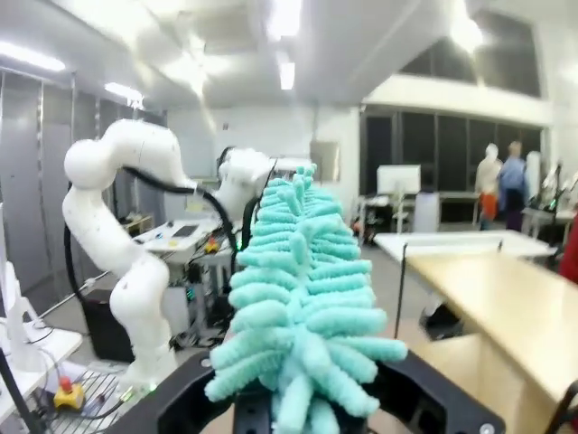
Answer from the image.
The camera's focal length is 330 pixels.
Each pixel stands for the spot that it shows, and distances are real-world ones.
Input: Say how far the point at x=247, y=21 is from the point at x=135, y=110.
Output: 2.77m
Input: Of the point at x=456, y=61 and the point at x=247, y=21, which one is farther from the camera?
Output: the point at x=456, y=61
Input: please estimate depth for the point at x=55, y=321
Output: 2.55m
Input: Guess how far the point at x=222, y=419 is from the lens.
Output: 0.57m
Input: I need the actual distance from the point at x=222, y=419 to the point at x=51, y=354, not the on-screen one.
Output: 0.61m
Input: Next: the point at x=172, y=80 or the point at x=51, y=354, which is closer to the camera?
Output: the point at x=51, y=354
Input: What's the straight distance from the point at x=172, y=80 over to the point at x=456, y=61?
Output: 5.08m
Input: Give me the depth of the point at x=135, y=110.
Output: 4.47m
